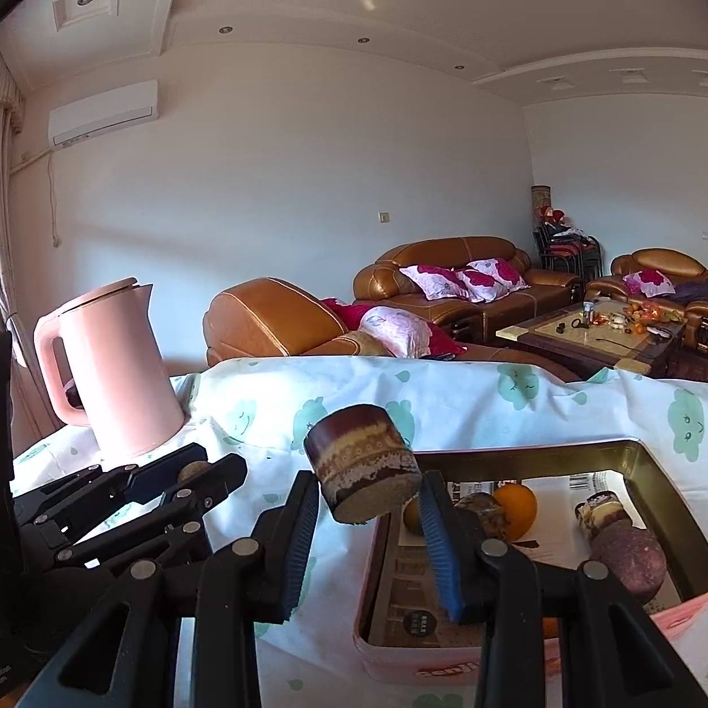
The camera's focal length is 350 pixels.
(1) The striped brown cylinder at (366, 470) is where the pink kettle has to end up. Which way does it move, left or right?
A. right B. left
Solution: A
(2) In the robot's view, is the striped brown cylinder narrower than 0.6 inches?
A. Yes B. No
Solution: B
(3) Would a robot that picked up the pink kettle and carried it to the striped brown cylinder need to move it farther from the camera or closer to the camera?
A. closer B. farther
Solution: A
